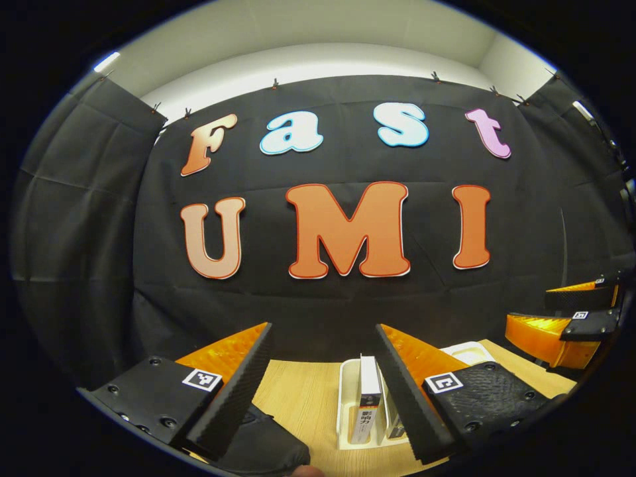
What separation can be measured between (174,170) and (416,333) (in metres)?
0.84

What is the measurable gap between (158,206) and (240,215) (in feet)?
0.87

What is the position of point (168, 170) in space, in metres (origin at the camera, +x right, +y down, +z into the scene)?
(-0.433, -0.226, 0.474)

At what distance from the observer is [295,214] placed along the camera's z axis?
46.3cm

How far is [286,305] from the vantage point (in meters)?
0.47

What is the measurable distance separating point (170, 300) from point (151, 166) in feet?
1.50

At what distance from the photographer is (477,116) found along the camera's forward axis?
423 mm

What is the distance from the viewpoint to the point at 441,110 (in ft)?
1.42

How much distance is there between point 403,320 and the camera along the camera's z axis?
1.520 ft

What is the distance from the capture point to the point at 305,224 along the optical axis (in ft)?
1.49

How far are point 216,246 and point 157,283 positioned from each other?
8.90 inches

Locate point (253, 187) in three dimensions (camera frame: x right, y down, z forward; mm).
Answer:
(-152, -136, 471)

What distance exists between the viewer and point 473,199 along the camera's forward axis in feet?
1.39

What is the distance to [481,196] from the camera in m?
0.42
